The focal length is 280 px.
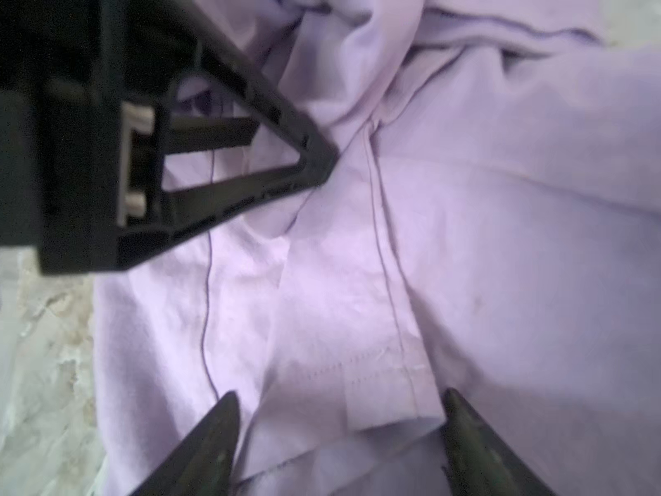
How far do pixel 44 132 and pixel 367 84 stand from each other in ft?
0.286

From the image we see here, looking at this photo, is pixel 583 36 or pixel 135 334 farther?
pixel 135 334

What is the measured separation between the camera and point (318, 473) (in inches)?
3.17

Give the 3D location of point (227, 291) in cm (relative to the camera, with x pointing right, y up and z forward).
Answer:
(-4.7, -1.9, 13.0)

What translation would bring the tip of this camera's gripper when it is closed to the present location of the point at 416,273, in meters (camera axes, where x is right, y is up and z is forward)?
(0.030, 0.041, 0.010)

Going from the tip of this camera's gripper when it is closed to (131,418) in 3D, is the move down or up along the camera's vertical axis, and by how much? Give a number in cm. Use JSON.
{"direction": "down", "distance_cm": 2.0}

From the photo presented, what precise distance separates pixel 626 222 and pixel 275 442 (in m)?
0.130

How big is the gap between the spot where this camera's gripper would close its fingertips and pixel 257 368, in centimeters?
3.9

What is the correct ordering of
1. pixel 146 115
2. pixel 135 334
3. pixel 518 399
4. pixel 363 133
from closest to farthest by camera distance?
1. pixel 146 115
2. pixel 518 399
3. pixel 363 133
4. pixel 135 334

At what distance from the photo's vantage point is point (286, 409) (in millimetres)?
85

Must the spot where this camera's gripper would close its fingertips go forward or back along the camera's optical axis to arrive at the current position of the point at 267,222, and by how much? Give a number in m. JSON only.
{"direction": "forward", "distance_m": 0.028}

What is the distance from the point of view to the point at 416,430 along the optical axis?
0.251 ft

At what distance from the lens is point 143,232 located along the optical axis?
76 mm

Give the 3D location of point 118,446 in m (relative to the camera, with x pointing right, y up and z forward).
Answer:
(-0.089, -0.078, 0.122)

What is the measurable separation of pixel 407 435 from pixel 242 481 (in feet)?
0.160

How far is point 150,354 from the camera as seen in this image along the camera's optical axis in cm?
13.7

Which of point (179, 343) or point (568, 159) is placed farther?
point (179, 343)

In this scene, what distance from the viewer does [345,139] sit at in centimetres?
11.0

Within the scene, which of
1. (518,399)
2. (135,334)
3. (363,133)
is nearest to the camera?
(518,399)

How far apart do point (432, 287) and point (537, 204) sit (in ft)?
0.153

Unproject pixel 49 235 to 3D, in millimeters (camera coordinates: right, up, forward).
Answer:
(-60, 3, 62)

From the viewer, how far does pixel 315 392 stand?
0.281ft

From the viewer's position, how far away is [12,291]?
18.7 cm

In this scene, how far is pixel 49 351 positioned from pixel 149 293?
73mm

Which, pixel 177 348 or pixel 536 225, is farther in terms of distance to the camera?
pixel 177 348

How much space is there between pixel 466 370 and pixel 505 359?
0.51 inches

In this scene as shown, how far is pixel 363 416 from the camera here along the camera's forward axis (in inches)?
3.03
